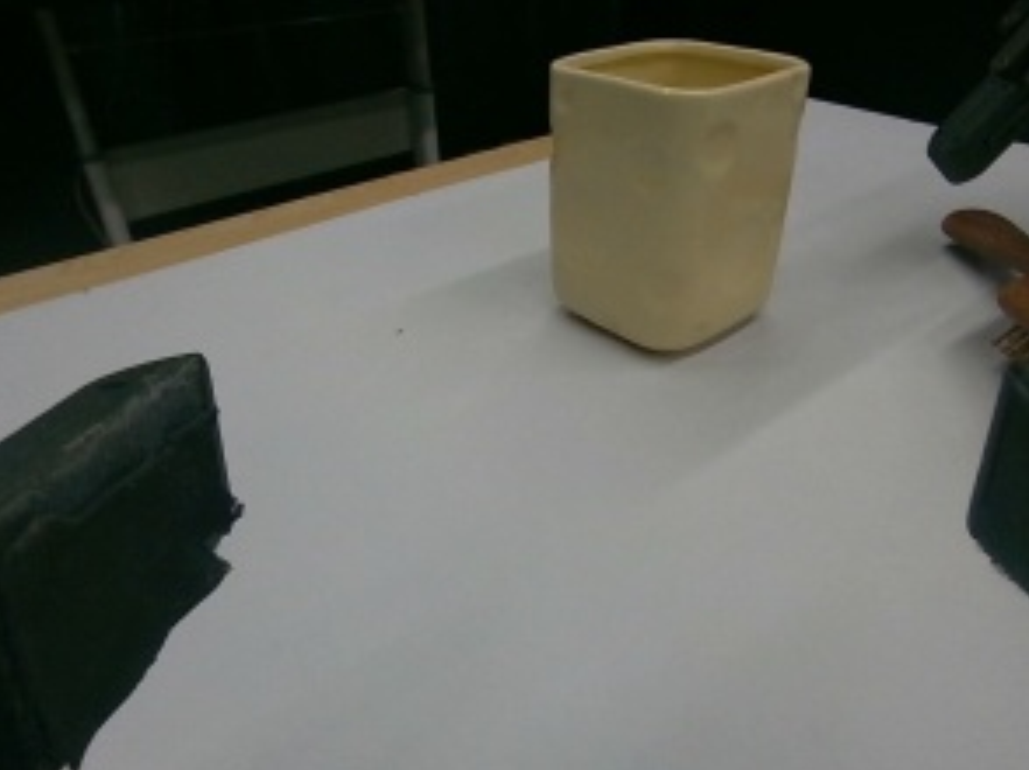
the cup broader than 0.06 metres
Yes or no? yes
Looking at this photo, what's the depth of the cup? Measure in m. 0.260
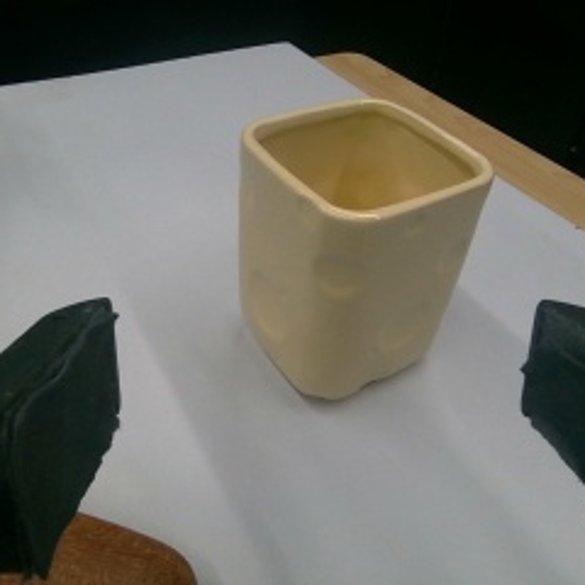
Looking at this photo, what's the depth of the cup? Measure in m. 0.263
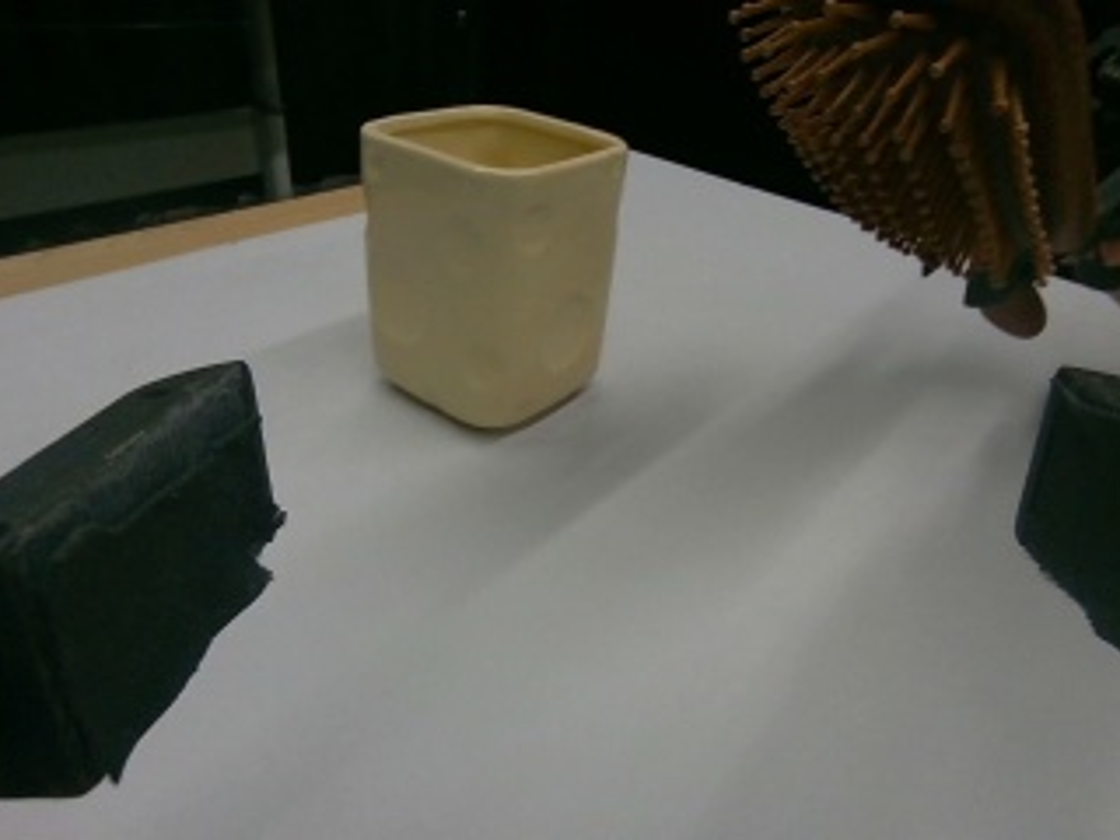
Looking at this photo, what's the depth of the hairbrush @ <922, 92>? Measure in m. 0.172
